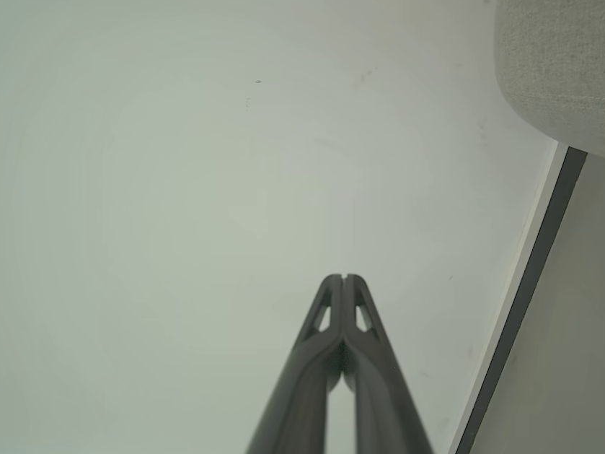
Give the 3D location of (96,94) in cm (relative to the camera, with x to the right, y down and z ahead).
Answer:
(-32.4, -20.9, 61.6)

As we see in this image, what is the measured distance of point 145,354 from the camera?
80.0 cm

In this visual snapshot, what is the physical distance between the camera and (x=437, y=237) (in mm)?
665

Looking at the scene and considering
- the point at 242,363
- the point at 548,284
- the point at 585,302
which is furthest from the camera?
the point at 242,363

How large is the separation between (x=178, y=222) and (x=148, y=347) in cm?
31.1

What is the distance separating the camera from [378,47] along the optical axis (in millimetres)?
564

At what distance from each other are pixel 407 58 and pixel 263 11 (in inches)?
8.94

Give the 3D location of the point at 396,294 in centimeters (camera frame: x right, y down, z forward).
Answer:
(19.5, 14.1, 71.3)

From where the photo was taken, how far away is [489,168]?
2.013ft

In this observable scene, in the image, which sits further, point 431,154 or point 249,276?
point 249,276

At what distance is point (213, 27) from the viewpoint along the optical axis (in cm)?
57.2

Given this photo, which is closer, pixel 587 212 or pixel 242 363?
pixel 587 212

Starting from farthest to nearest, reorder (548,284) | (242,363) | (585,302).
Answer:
(242,363)
(548,284)
(585,302)

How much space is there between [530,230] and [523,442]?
47.6 centimetres

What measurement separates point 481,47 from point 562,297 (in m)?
0.486

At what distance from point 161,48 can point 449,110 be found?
1.523ft

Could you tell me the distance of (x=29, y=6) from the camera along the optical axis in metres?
0.575

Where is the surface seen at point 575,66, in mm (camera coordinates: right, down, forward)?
(180, -108, 220)

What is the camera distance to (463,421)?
829 mm

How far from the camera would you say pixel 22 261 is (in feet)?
2.403

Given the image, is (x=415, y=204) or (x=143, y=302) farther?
(x=143, y=302)

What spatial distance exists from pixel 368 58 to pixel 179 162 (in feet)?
1.175

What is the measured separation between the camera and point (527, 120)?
33.1 cm
